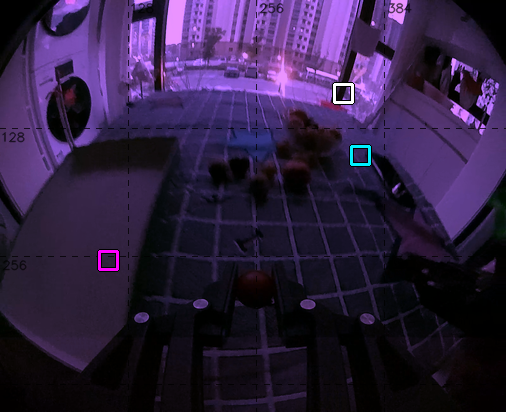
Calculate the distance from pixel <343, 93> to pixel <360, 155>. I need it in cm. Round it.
171cm
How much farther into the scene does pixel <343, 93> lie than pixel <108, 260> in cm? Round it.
139cm
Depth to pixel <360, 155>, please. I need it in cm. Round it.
39cm
